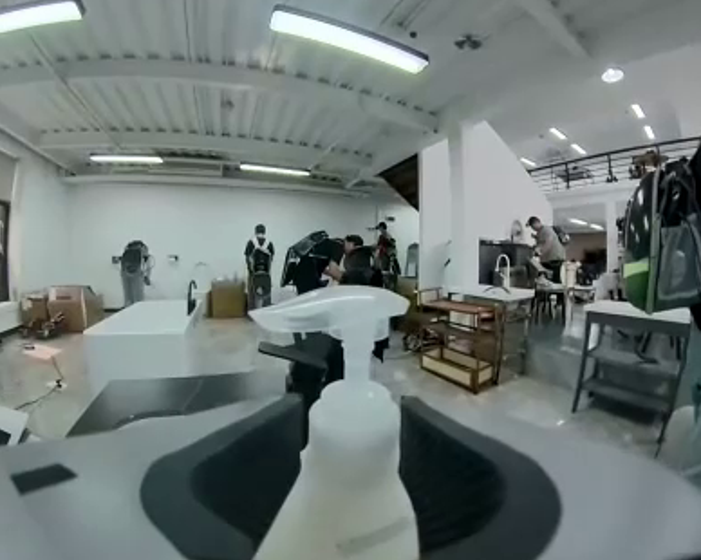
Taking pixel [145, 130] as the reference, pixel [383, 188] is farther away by 2.35 metres.
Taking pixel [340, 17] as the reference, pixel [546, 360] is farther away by 0.51 metres.
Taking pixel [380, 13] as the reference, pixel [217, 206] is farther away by 3.29 metres.
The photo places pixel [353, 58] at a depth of 2.08 metres.
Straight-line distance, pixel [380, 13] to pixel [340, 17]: 0.30 metres.
